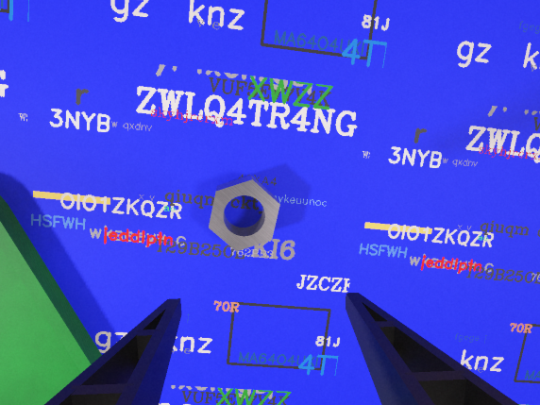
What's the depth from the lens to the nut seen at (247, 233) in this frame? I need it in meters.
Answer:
0.266
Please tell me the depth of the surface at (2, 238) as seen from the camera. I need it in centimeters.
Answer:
25.2
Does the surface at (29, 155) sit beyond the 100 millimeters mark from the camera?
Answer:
Yes.
